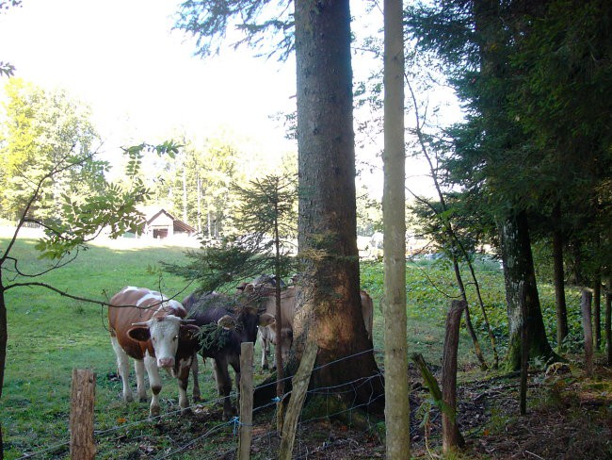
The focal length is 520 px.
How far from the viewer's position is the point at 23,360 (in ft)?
37.4

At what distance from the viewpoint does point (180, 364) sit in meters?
7.74

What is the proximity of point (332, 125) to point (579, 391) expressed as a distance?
433 cm

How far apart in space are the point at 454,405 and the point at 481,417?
171 centimetres

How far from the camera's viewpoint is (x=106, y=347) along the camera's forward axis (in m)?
13.1

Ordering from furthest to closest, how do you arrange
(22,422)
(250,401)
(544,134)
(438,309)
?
(438,309)
(22,422)
(544,134)
(250,401)

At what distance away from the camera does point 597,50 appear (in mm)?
4367

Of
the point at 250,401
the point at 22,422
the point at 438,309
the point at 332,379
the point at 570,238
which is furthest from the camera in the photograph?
the point at 438,309

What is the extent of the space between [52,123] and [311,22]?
5061 centimetres

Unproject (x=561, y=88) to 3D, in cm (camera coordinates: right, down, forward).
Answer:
(220, -122, 448)

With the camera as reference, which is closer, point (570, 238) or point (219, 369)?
point (219, 369)

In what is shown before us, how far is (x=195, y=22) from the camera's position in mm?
8164

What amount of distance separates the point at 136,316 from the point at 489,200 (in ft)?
19.2

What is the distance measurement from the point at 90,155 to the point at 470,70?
23.1 ft

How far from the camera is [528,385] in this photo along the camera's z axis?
686cm

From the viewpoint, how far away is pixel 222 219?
17.4 feet

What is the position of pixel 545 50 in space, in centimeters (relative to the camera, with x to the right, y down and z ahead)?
(208, -156, 450)

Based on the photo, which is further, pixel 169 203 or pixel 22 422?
pixel 169 203

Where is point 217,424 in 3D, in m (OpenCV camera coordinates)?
(-1.14, 2.50, 6.67)

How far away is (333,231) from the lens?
6031 millimetres

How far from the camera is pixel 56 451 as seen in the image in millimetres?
6055

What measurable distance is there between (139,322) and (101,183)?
3757 mm

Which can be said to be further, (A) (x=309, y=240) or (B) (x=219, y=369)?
(B) (x=219, y=369)
